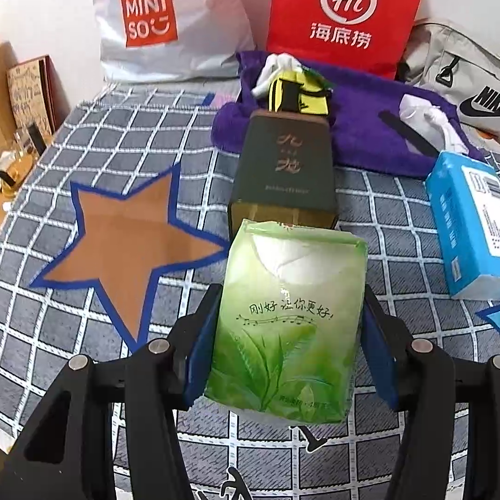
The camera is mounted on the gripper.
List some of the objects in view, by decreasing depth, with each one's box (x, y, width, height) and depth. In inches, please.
- white cloth: [399, 94, 70, 61], 14.2 in
- white cloth: [252, 53, 51, 45], 13.9 in
- purple towel: [212, 51, 272, 127], 13.8 in
- yellow black pouch: [268, 68, 63, 48], 13.7 in
- dark green box: [228, 110, 109, 130], 8.5 in

